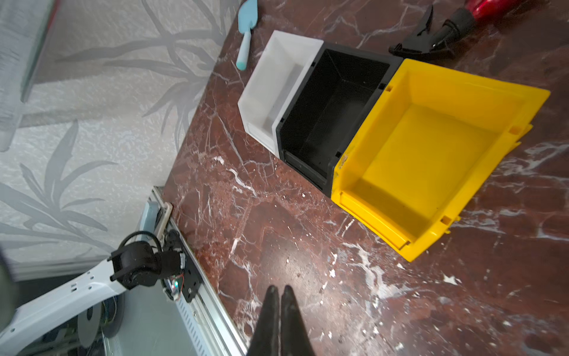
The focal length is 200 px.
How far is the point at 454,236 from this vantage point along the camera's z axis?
237 mm

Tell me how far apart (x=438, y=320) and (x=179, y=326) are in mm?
551

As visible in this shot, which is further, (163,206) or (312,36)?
(163,206)

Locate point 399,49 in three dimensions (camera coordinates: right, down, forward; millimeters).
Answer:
(180, -180, 295)

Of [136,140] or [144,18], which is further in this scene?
[136,140]

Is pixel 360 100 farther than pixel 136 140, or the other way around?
pixel 136 140

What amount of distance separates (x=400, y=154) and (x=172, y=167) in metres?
0.73

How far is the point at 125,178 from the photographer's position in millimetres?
664

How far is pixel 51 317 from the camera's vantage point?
36.5 cm

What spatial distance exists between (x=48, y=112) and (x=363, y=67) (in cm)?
71.1

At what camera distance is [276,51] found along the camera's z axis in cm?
38.2

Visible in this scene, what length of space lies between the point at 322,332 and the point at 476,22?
431 mm

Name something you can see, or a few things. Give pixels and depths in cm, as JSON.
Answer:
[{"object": "yellow bin", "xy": [415, 173], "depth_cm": 26.8}]

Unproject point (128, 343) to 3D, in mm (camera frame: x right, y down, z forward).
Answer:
(-484, 496, 648)

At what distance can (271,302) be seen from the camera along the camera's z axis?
0.269ft

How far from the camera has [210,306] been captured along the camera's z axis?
45.8 centimetres

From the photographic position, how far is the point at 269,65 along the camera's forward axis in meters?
0.39

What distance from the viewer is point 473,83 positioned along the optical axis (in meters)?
0.19
